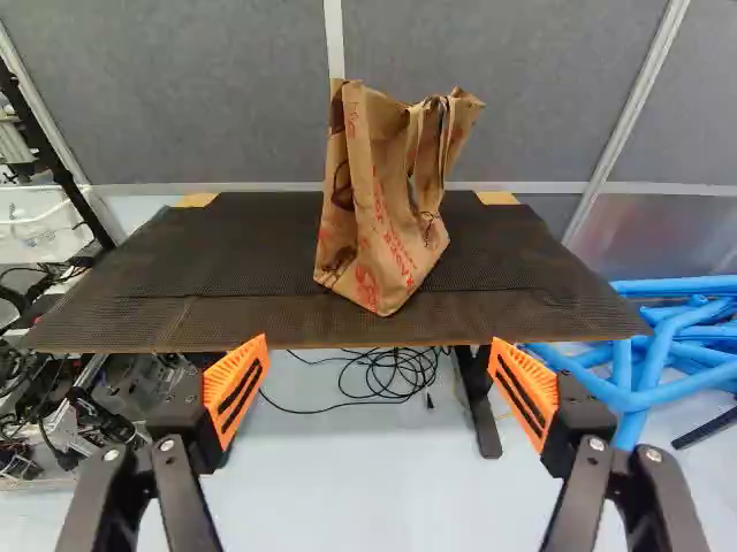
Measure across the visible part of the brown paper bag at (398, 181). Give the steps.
Actual span ~ 31.4 cm
Edges: (385, 315), (406, 105)
Apparent span = sqrt((406 - 385)**2 + (315 - 105)**2) = 211 px
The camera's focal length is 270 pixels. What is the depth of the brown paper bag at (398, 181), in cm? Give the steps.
Depth = focal length * actual span / apparent span = 270 * 31.4 / 211 = 40.2 cm
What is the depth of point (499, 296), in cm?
54.3
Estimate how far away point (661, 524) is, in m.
0.08
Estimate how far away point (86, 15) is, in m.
0.63
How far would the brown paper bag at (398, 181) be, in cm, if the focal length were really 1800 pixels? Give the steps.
Depth = focal length * actual span / apparent span = 1800 * 31.4 / 211 = 267.9 cm
